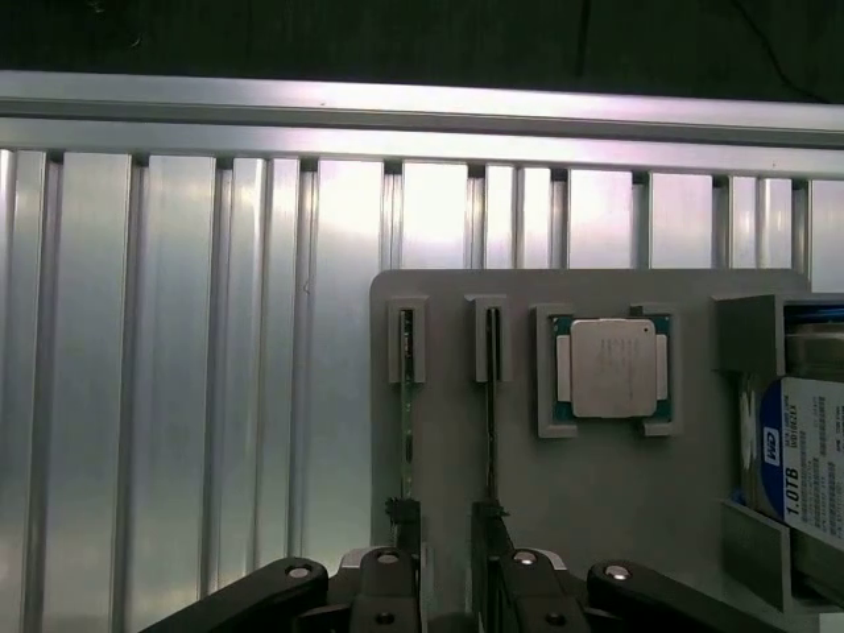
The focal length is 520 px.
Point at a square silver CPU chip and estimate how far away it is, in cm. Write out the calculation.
Position in the image: (613, 350)
Edges: (614, 319), (614, 417)
Span in pixels = 417 - 319 = 98 px
Physical span: about 4.2 cm
Depth = focal length * physical span / span in pixels = 520 * 4.2 / 98 = 22.3 cm
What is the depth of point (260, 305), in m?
0.243
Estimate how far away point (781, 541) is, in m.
0.201
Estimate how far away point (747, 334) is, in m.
0.220
